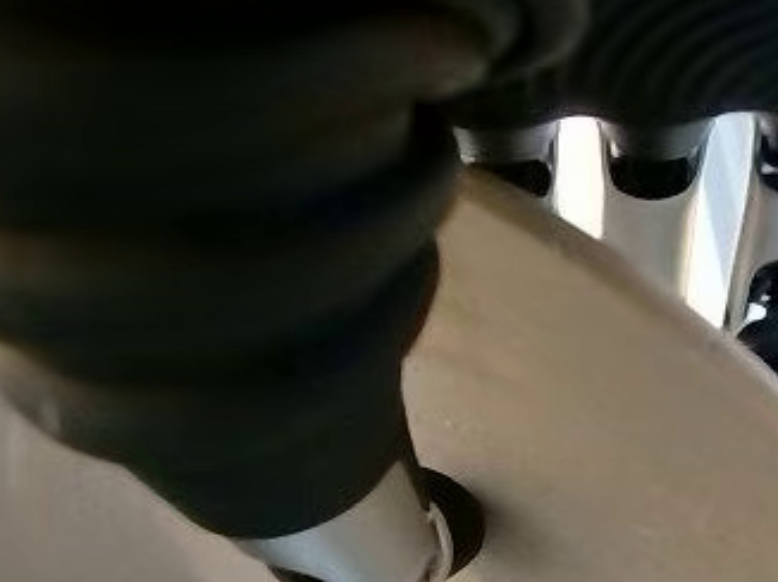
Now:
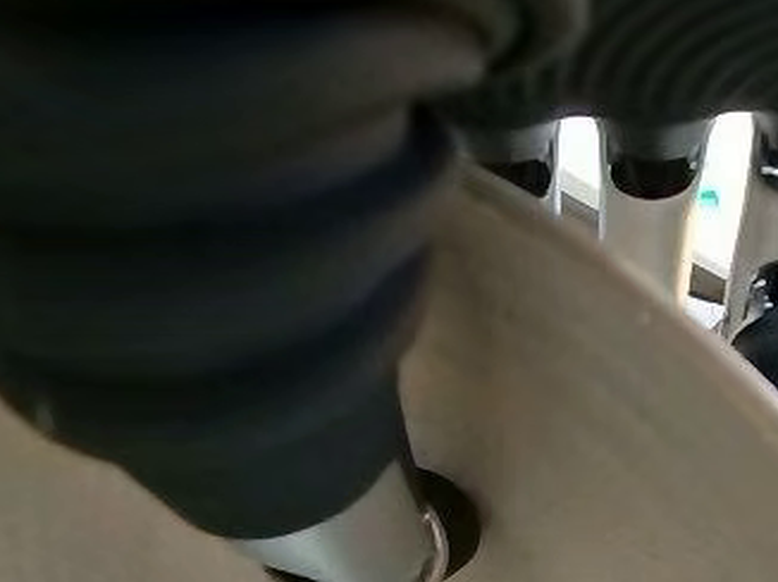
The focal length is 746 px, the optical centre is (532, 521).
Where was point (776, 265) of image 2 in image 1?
on the gripper
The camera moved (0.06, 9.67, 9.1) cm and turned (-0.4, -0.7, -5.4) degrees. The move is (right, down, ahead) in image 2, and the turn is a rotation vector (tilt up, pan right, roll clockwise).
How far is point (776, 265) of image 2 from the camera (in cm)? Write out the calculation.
Same point in image 1: it moves with the camera, so can't triangulate
Estimated depth ≈ 12.7 cm
